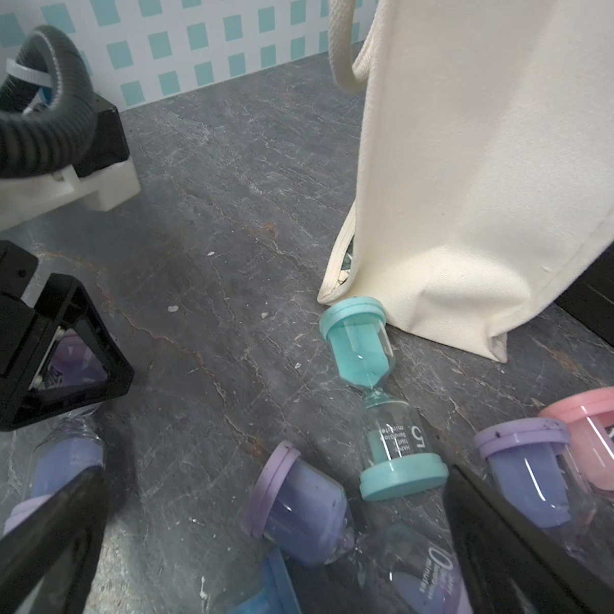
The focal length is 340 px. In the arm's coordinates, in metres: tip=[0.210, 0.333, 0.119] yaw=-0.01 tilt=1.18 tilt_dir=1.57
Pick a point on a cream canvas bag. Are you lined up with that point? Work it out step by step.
Cream canvas bag: at (539, 109)
Going straight down, the gripper lands at: (286, 540)
Error right in the image ≈ 0.110 m
Error up in the image ≈ 0.126 m
Image right, in the arm's axes = (cos(yaw), sin(yaw)) = (cos(-0.01), sin(-0.01)) = (1.000, -0.010)
Image up, in the arm's axes = (-sin(yaw), cos(yaw)) = (0.010, 1.000)
Move = error right * image right + error up * image up = 0.110 * (1.000, -0.010) + 0.126 * (0.010, 1.000) = (0.111, 0.125) m
Goal = tip + move = (0.210, 0.333) + (0.111, 0.125) = (0.321, 0.458) m
Distance to move = sqrt(0.111^2 + 0.125^2) = 0.167 m
Lined up (within 0.02 m)? 0.167 >= 0.02, so no
